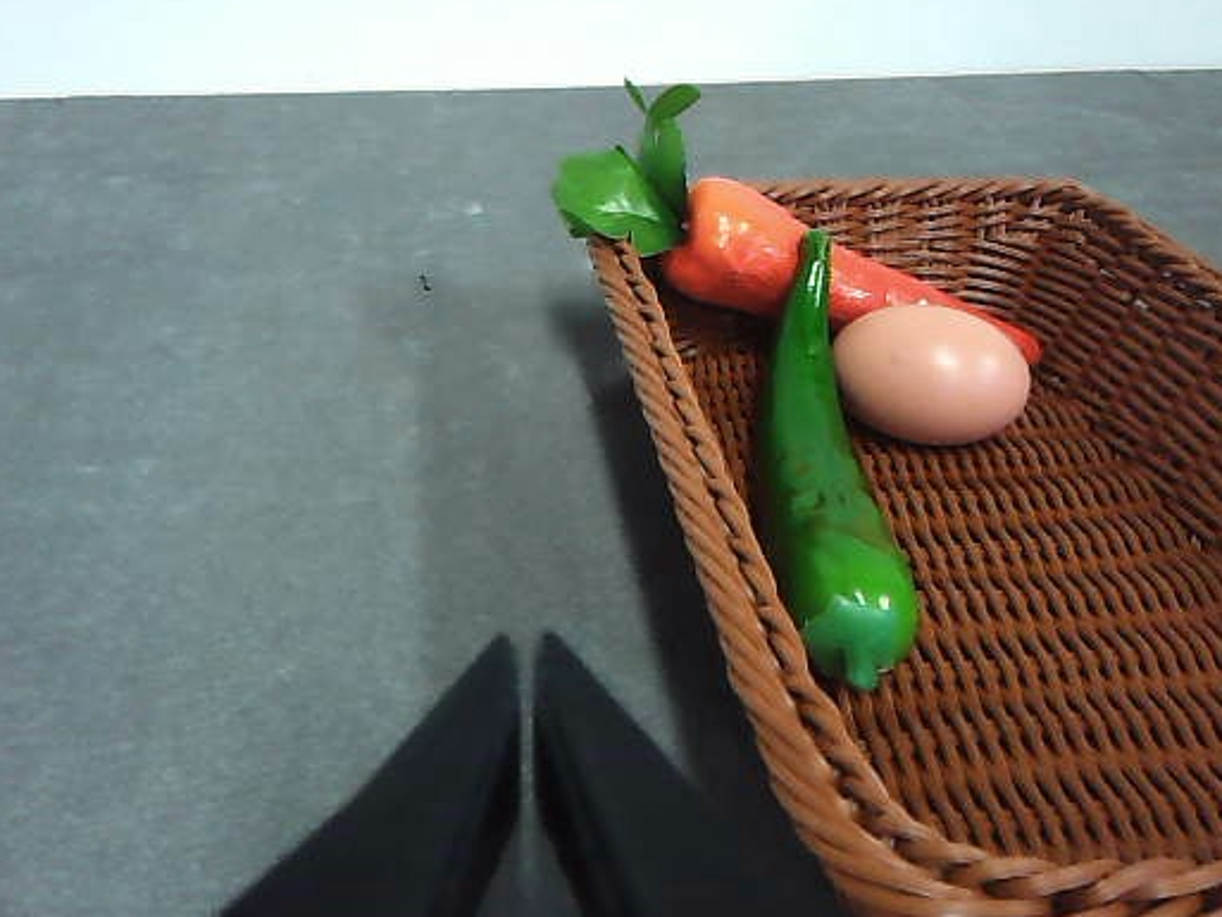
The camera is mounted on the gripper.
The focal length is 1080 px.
Prompt: need width of the pinkish-tan egg located at (930, 372)
Response: 5.6 cm

Prompt: Identify whichever of the basket located at (1046, 789) and the pinkish-tan egg located at (930, 372) lies farther from the camera.
Response: The pinkish-tan egg

